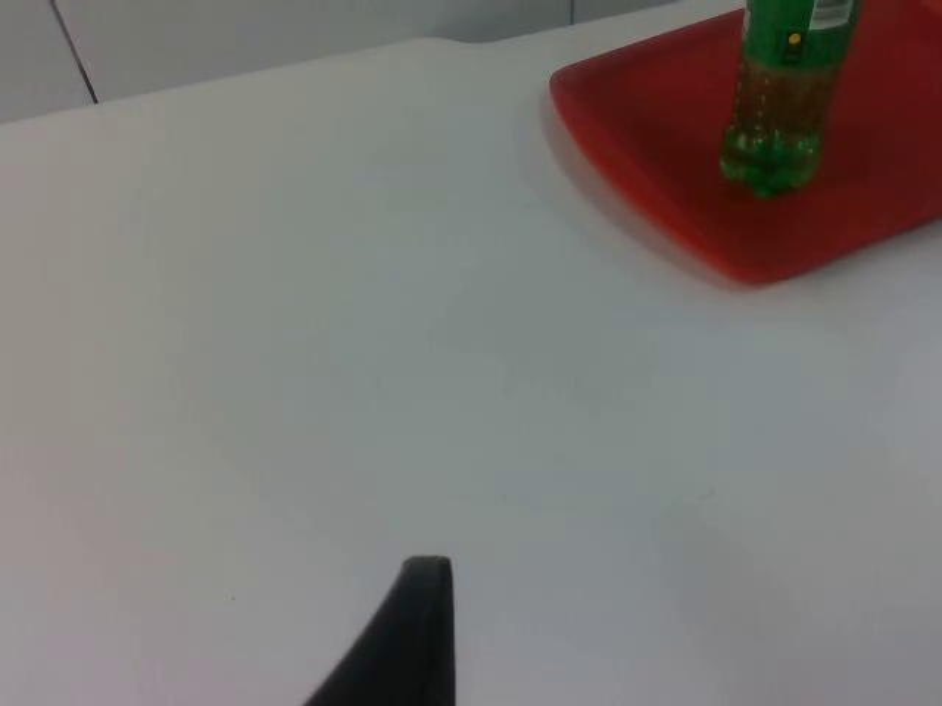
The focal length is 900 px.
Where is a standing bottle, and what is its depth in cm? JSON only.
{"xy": [776, 102], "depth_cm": 53.3}
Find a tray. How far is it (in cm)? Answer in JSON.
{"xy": [663, 162], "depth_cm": 61.1}
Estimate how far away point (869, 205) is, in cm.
57.6
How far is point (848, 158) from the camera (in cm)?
60.6
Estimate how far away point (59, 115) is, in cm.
69.4
